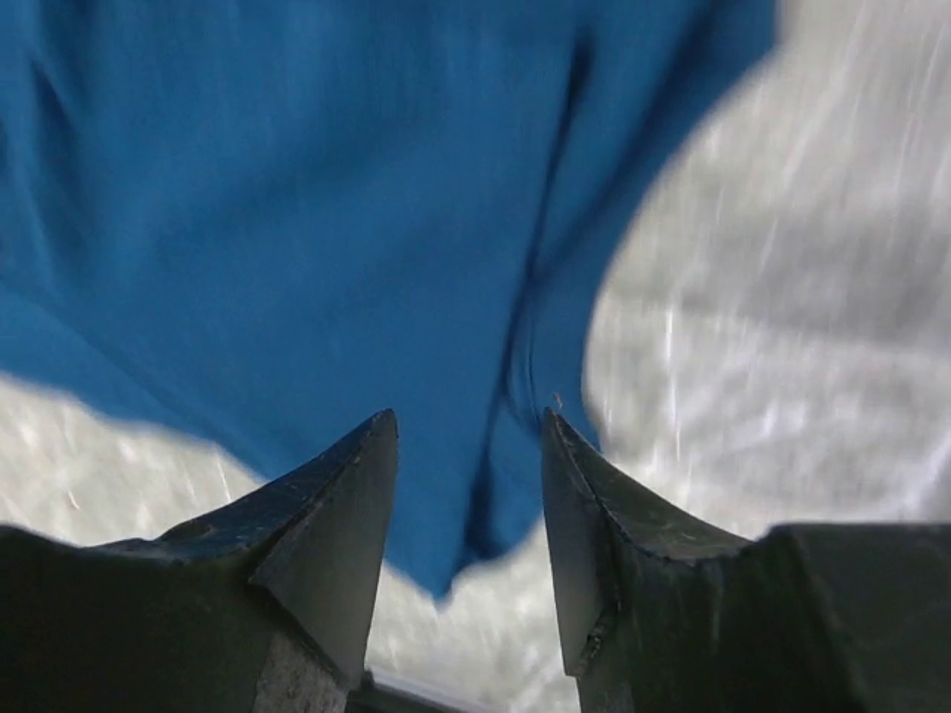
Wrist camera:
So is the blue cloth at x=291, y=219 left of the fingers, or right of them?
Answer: Left.
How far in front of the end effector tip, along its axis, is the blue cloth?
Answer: 8.3 centimetres.
